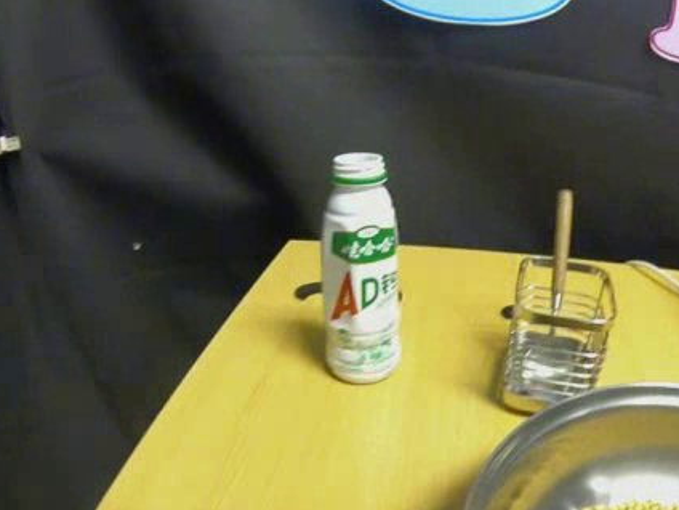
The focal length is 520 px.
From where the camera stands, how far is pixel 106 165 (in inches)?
26.26

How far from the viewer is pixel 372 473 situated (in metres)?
0.311

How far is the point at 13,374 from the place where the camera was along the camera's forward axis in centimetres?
57.5

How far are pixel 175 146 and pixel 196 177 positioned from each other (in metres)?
0.058

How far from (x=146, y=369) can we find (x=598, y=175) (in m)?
0.742

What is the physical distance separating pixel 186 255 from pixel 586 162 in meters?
0.589

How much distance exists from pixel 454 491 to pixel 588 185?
553mm

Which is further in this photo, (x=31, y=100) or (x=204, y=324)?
(x=204, y=324)

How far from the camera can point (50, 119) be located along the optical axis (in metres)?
0.602

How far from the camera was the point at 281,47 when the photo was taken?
25.16 inches

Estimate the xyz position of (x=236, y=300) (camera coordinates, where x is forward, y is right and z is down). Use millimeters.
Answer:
(792, -161, 75)

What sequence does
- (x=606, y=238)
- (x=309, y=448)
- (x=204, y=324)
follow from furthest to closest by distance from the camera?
1. (x=204, y=324)
2. (x=606, y=238)
3. (x=309, y=448)

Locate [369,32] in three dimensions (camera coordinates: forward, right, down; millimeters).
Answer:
(624, 27, -334)

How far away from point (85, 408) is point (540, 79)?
0.812 meters

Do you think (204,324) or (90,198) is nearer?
(90,198)

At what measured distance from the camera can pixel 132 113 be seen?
656 millimetres

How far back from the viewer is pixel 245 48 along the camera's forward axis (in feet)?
2.103

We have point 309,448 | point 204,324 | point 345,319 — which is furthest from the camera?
point 204,324

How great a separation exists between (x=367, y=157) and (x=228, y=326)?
9.13 inches

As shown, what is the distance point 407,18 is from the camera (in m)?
0.608

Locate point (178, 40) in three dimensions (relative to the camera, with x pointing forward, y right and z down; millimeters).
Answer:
(632, -226, -341)

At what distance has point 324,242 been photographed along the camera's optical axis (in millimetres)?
370
